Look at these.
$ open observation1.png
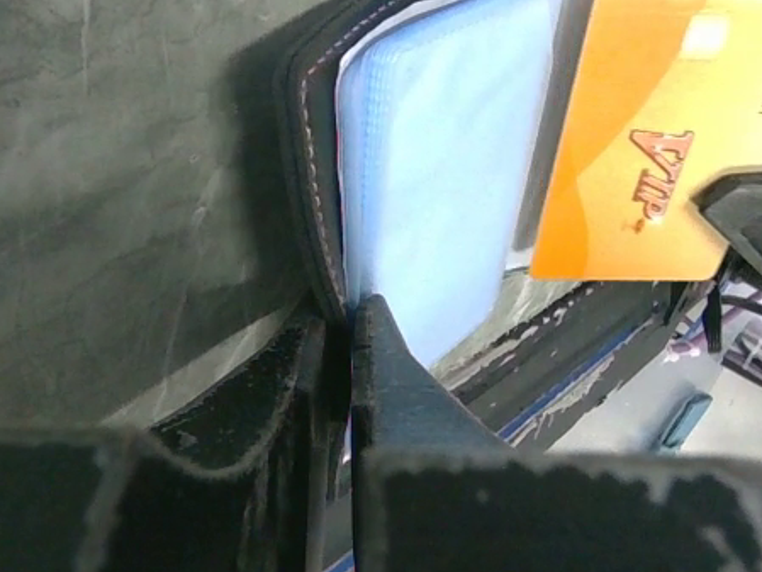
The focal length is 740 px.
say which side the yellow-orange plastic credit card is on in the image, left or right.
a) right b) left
a)

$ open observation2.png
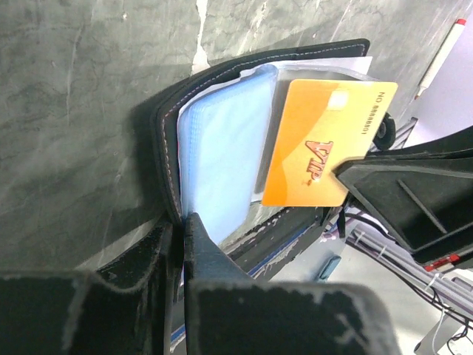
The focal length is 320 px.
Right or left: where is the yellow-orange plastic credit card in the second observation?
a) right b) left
a)

